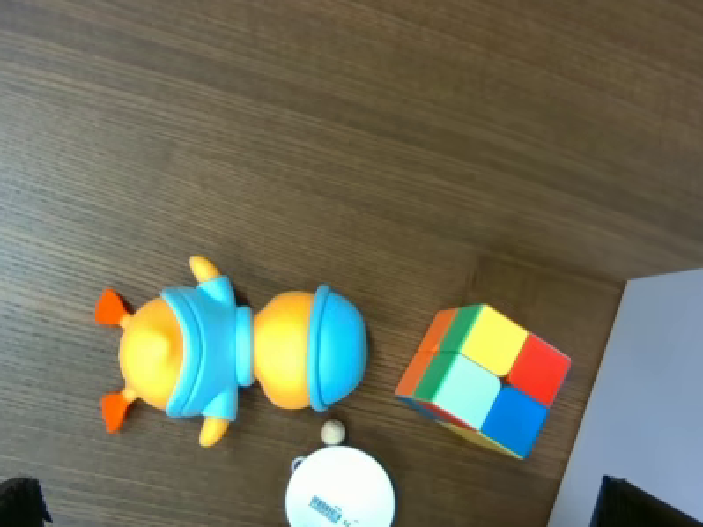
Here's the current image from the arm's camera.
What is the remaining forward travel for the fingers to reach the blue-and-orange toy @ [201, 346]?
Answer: 12 centimeters
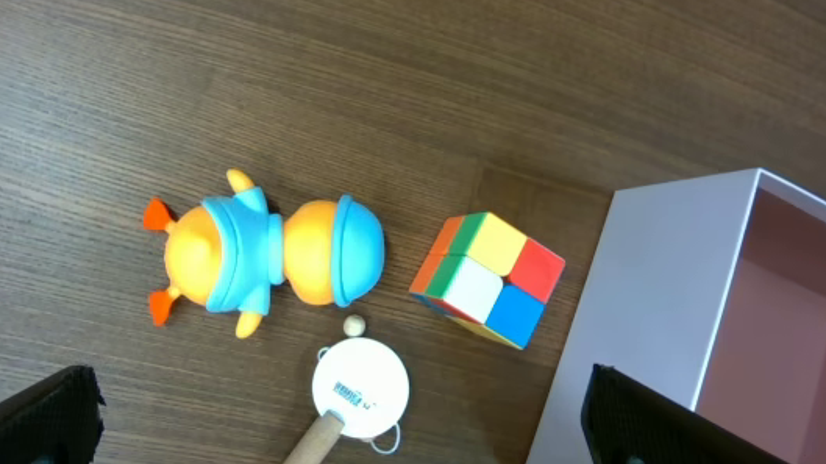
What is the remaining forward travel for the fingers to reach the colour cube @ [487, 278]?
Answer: 13 centimeters
